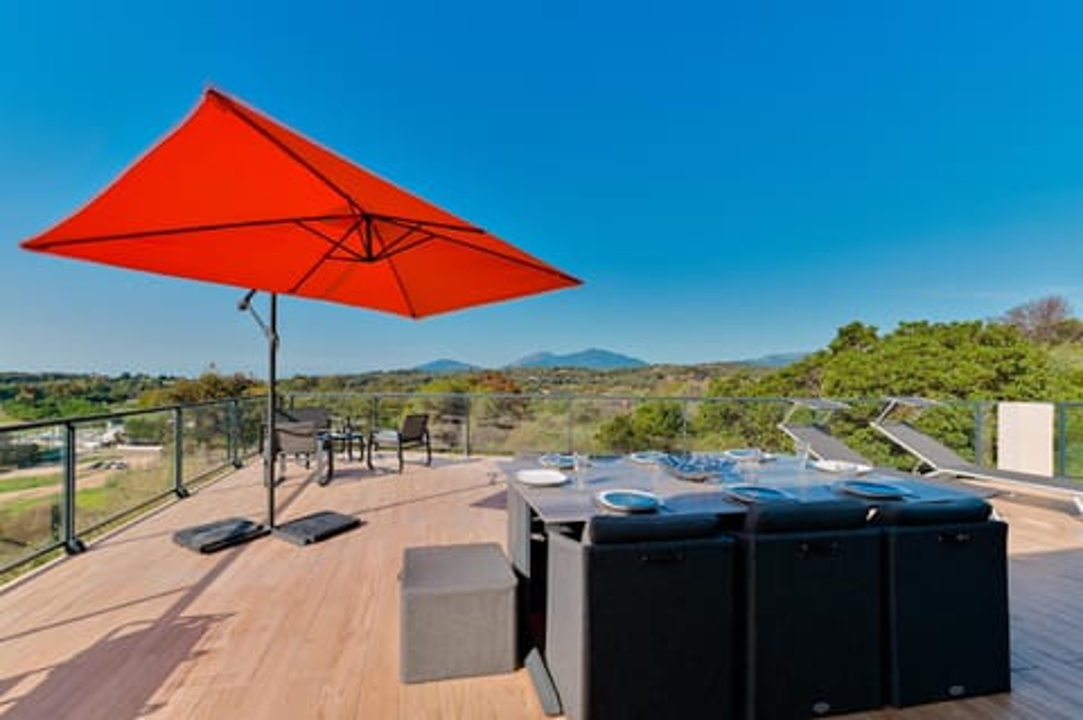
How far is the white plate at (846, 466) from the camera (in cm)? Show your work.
Edge pixels: (812, 464), (872, 469)
Physical span ≈ 35.6 cm
Span in pixels = √((872 − 812)² + (469 − 464)²) = 60 px
Focal length ≈ 460 px
Distance = focal length × physical span / span in pixels = 460 × 35.6 / 60 = 272.9 cm
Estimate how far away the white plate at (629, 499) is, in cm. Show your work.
Edge pixels: (596, 499), (662, 503)
Physical span ≈ 27.6 cm
Span in pixels = √((662 − 596)² + (503 − 499)²) = 66 px
Distance = focal length × physical span / span in pixels = 460 × 27.6 / 66 = 192.4 cm
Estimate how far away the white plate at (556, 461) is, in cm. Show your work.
Edge pixels: (538, 460), (575, 462)
Physical span ≈ 22.5 cm
Span in pixels = √((575 − 538)² + (462 − 460)²) = 37 px
Distance = focal length × physical span / span in pixels = 460 × 22.5 / 37 = 279.7 cm
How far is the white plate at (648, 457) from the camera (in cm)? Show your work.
Edge pixels: (627, 456), (664, 456)
Physical span ≈ 23.6 cm
Span in pixels = 664 − 627 = 37 px
Distance = focal length × physical span / span in pixels = 460 × 23.6 / 37 = 293.4 cm
